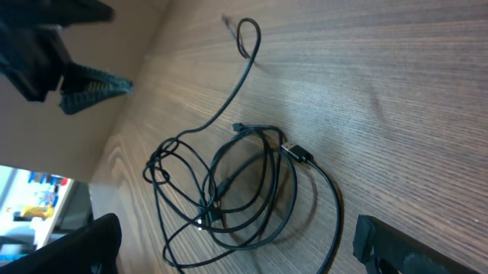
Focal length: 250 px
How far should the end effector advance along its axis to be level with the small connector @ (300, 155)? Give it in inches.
5.6 inches

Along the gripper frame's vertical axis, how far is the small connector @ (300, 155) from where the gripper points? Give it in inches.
1.9 inches down

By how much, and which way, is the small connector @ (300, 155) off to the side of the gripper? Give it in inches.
2.3 inches to the right

